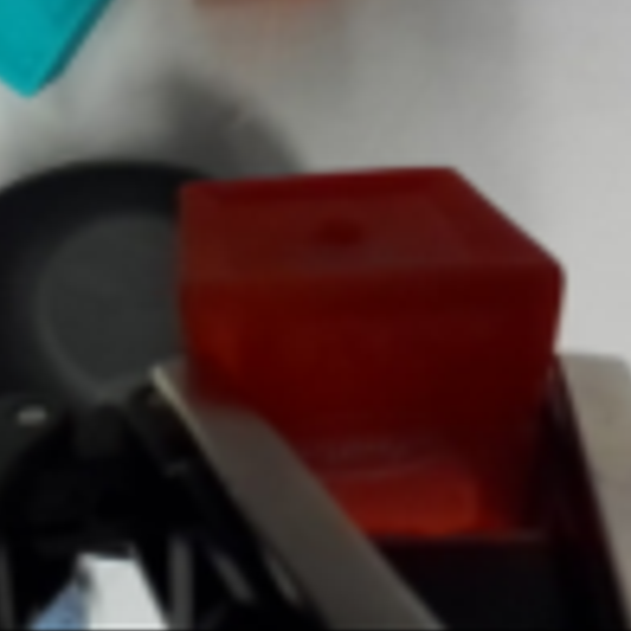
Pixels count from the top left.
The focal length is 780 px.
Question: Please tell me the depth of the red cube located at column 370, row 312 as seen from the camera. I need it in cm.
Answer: Approximately 10.8 centimeters.

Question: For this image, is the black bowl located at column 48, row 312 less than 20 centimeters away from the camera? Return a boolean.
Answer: False

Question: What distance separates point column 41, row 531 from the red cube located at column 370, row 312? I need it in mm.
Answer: Approximately 53 millimeters.

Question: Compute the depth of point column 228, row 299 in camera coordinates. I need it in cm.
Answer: Maybe 10.4 centimeters.

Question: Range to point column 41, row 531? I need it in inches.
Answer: 4.1 inches.

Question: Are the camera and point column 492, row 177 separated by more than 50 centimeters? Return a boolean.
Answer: False

